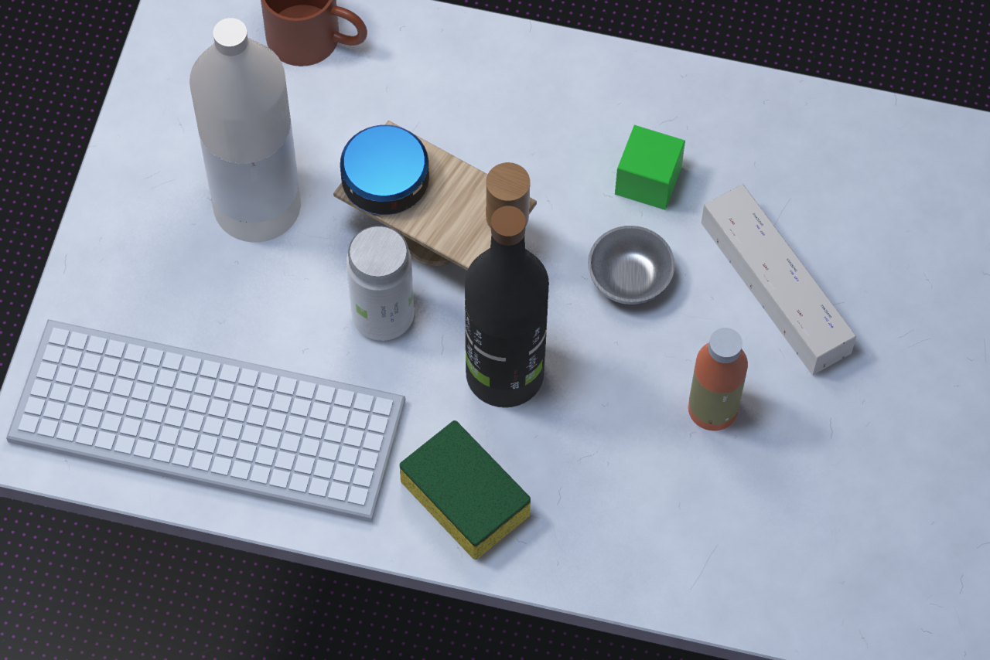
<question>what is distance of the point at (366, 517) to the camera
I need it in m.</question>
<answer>2.38</answer>
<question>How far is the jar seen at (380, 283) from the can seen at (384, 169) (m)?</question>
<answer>0.13</answer>
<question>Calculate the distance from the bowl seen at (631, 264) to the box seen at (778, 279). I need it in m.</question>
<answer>0.15</answer>
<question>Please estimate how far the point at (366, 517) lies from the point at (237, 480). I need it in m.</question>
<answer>0.13</answer>
